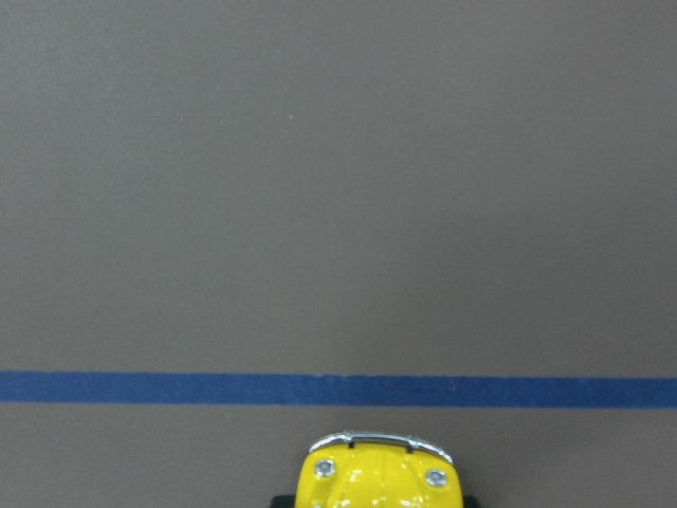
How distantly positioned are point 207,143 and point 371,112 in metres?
0.059

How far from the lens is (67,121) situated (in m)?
0.172

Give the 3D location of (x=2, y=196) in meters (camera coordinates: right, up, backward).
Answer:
(-0.116, 0.021, -0.169)

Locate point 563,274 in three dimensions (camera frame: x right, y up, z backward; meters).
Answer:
(0.078, -0.006, -0.170)

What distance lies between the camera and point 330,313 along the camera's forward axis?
167 mm

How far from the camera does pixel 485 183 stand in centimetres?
17.2

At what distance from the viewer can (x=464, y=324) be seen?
0.167 metres

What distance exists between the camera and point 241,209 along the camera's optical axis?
170mm

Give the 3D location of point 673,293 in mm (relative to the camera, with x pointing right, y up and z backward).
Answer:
(116, -13, -169)

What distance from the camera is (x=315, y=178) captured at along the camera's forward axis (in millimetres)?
171

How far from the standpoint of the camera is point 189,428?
162mm

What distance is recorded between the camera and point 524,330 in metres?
0.167

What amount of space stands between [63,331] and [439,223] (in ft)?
0.435

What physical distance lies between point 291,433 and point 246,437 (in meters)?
0.015

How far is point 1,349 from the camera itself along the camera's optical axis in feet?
0.537

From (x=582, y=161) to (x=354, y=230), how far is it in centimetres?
8.4

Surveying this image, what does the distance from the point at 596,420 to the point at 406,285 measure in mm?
78

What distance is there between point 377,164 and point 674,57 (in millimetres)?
117
